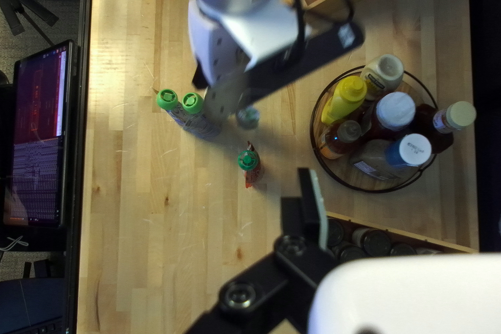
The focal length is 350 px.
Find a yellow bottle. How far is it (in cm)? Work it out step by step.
Location: (343, 102)
Edges: (333, 94), (355, 108)
Apparent size = √((355 − 333)² + (108 − 94)²) = 26 px
True size ≈ 4.2 cm
Distance from the camera = focal length × true size / apparent size = 350 × 4.2 / 26 = 56.5 cm
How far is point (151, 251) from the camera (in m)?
0.668
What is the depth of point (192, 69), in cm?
69.6
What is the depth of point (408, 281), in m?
0.085
